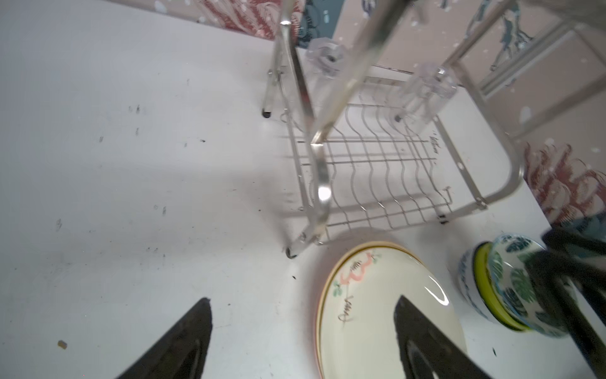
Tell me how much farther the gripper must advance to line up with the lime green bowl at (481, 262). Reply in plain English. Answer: Depth-wise, along the approach, the lime green bowl at (481, 262) lies in front of the fingers by 16.5 cm.
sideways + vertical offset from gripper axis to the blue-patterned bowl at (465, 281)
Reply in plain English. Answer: The in-plane displacement from the gripper axis to the blue-patterned bowl at (465, 281) amounts to 25.3 cm right and 18.2 cm down.
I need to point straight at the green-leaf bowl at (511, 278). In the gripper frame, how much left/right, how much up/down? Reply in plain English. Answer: To center the green-leaf bowl at (511, 278) on the tool axis, the gripper moves 33.4 cm right and 18.6 cm down.
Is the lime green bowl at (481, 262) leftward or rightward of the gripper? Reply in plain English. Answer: Compared with the jaws, the lime green bowl at (481, 262) is off to the right.
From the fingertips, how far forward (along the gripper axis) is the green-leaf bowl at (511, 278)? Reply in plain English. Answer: In the pointing direction, the distance still to close between the jaws and the green-leaf bowl at (511, 278) is 17.2 cm.
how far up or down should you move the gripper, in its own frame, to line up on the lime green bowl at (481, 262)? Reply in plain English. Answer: The TCP, moving up or down in the gripper's frame to center on the lime green bowl at (481, 262), needs to go 14.7 cm down.
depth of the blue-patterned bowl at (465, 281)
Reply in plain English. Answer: The estimated depth of the blue-patterned bowl at (465, 281) from the camera is 32.5 cm.
